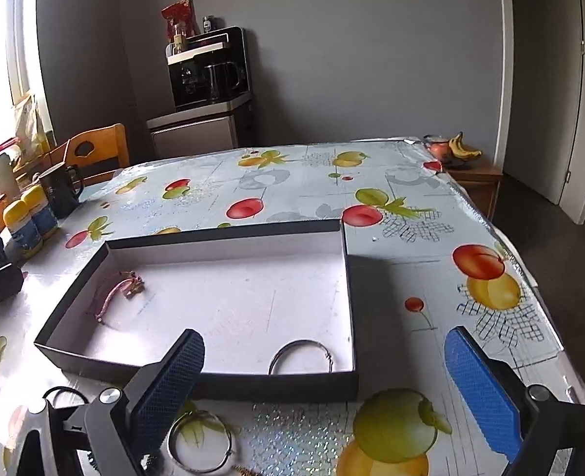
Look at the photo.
Does the camera see point (394,320) at a greater distance than point (432,18)?
1: Yes
2: No

2

Looking at this photo, what's the depth of point (330,84)?
1: 1269mm
2: 877mm

1

Depth estimate for point (290,31), please.
1: 529mm
2: 1148mm

2

Work out how far point (129,149) is from the camera's viewpoint.
1: 771mm
2: 1197mm

1

From the camera's point of view, is point (146,373) more than 43mm away?
1: No
2: Yes

2

Tell me the distance from the viewpoint to point (153,101).
1: 1377mm
2: 2518mm

1

how far between point (129,149) and point (432,18)
1: 1352mm
2: 850mm

1

